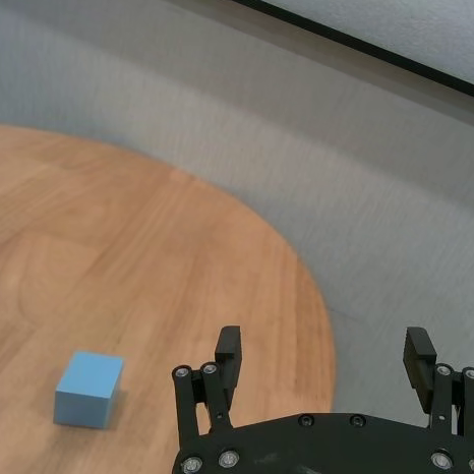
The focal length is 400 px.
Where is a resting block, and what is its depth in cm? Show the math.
Location: (87, 388)
Opposite edges: (80, 425), (94, 353)
Size in pixels = √((94 − 80)² + (425 − 353)²) = 73 px
True size ≈ 4.3 cm
Depth = focal length × true size / size in pixels = 400 × 4.3 / 73 = 23.6 cm
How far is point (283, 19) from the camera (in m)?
0.461
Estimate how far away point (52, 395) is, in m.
0.253
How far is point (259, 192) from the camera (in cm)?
58.1
